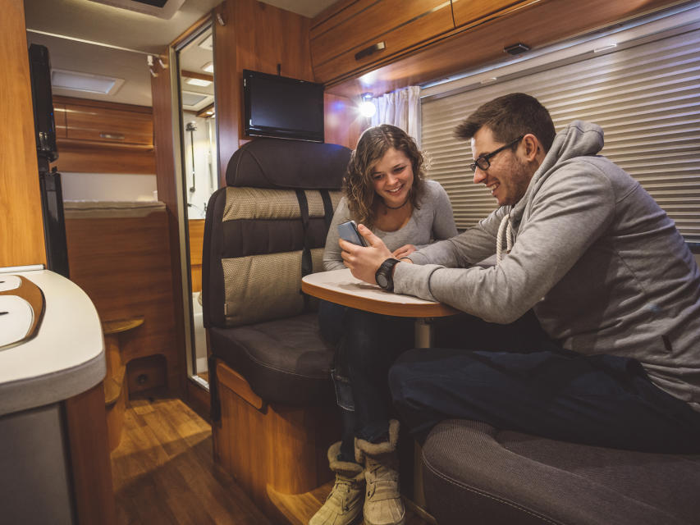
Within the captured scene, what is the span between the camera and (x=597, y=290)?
3.35 feet

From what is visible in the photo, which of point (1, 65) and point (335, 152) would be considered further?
point (335, 152)

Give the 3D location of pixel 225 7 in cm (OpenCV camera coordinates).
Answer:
(-66, -135, 228)

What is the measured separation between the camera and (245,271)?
1.94 metres

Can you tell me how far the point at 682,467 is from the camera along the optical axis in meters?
0.86

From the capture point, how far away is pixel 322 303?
5.81 feet

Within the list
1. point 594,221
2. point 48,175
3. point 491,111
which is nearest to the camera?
point 594,221

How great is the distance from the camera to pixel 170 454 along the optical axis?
215 centimetres

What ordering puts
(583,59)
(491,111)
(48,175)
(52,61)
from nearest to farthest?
(491,111) < (48,175) < (583,59) < (52,61)

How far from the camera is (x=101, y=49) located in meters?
3.05

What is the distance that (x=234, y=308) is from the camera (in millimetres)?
1922

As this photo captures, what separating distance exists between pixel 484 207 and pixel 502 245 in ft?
3.85

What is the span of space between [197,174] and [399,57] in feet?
11.5

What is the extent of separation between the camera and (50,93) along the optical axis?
5.63ft

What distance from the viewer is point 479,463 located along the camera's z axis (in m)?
0.90

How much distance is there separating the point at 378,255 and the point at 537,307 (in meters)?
0.45

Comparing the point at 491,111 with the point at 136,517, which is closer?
the point at 491,111

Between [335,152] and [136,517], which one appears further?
[335,152]

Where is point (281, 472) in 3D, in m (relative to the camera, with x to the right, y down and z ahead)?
(-0.27, 0.82, 1.67)

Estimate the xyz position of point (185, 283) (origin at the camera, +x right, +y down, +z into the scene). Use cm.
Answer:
(-106, 14, 278)

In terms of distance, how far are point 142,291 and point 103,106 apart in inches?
109

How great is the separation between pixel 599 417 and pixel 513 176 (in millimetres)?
692

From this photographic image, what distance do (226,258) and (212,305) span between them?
218mm
